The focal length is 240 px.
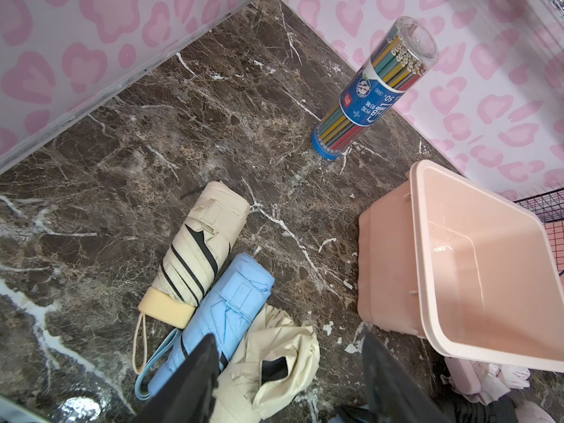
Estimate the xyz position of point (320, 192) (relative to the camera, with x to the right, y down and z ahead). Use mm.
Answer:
(66, -30, 407)

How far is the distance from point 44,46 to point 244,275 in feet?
1.070

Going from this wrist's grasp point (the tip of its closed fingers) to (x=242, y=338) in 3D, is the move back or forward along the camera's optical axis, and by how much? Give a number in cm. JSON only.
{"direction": "forward", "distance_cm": 16.7}

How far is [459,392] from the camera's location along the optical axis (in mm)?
357

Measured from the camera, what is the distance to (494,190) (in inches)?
24.35

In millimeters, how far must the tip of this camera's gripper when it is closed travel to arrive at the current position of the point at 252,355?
176

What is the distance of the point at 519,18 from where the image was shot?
39.4 centimetres

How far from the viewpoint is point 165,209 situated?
308 mm

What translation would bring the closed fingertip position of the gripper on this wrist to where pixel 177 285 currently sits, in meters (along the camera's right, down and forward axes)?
(-0.113, 0.023, 0.159)

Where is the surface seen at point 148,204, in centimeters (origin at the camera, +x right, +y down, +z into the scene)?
(-16.6, -0.8, 30.2)

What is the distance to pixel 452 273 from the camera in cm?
46.2

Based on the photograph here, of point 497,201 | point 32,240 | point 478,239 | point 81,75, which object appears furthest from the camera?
point 478,239

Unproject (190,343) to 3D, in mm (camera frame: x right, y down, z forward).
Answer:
(-93, 126, 245)

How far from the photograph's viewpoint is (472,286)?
434mm

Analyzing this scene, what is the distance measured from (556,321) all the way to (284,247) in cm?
39.8

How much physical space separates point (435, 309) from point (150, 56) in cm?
51.1

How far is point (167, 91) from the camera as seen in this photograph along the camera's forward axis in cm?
35.8

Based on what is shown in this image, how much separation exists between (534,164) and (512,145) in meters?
0.073

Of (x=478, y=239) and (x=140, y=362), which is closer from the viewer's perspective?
(x=140, y=362)

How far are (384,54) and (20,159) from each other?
42.6cm

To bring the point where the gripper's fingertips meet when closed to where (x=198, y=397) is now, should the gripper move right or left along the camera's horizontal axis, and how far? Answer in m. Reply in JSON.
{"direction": "left", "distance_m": 0.027}

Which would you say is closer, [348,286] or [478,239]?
[348,286]

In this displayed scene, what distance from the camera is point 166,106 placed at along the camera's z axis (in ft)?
1.148

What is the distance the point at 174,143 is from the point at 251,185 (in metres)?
0.119

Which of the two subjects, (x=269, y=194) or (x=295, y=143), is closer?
(x=269, y=194)

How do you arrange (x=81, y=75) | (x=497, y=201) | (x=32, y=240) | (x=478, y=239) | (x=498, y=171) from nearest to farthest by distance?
1. (x=32, y=240)
2. (x=81, y=75)
3. (x=497, y=201)
4. (x=478, y=239)
5. (x=498, y=171)

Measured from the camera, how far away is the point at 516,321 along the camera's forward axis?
36.2 cm
